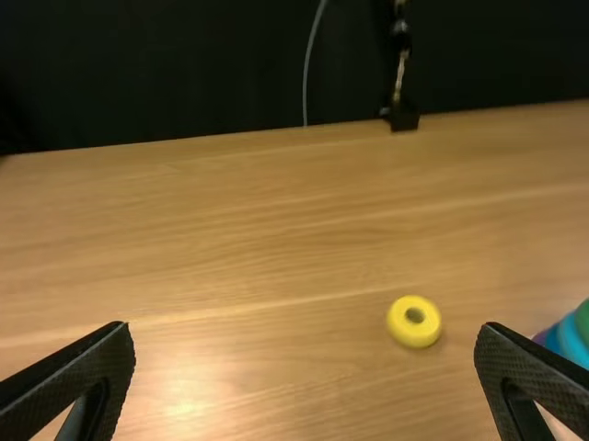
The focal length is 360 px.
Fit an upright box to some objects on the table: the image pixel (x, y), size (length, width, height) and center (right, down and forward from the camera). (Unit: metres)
1. yellow ring: [414, 322], [0.045, 0.045, 0.020], [0.108, 0.096, 0.327] m

